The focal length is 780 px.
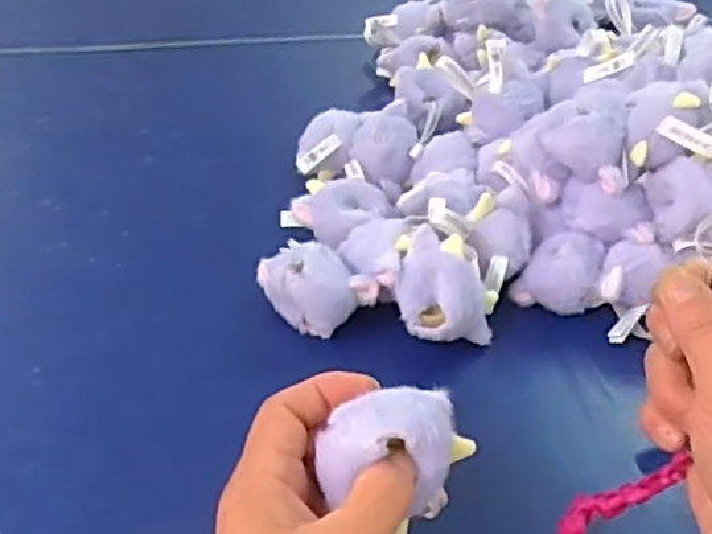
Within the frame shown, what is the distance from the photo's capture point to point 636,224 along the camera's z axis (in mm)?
476

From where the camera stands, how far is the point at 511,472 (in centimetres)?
41.0

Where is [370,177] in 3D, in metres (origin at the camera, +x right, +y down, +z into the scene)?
(0.011, -0.065, 0.568)

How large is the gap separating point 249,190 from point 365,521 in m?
0.33

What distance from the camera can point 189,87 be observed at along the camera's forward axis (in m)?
0.69

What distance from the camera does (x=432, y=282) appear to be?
45.9cm

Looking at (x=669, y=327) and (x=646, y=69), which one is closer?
(x=669, y=327)

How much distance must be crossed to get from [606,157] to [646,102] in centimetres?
4.6

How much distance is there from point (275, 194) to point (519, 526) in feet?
0.95

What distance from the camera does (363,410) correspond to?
31.8 centimetres

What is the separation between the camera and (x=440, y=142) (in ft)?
1.83

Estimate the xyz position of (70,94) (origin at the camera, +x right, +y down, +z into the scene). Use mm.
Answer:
(-248, -150, 693)

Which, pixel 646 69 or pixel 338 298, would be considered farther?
pixel 646 69

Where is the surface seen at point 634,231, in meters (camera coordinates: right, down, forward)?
(0.173, -0.022, 0.477)

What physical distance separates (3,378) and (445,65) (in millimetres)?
363

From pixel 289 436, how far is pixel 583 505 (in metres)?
0.15

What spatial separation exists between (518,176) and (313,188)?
0.14 meters

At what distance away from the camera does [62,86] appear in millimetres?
704

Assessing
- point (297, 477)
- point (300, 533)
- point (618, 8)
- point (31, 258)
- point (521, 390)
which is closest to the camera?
point (300, 533)

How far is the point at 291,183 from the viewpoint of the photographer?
1.896ft

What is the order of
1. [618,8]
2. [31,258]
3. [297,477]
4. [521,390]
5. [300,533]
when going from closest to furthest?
1. [300,533]
2. [297,477]
3. [521,390]
4. [31,258]
5. [618,8]

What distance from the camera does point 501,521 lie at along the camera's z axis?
1.271 ft

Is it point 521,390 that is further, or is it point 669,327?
point 521,390
